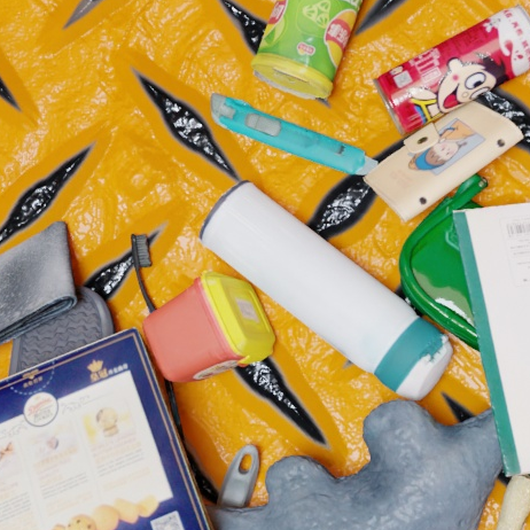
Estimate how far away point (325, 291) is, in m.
0.818
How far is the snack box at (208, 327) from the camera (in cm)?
85.9
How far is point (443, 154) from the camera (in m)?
0.837
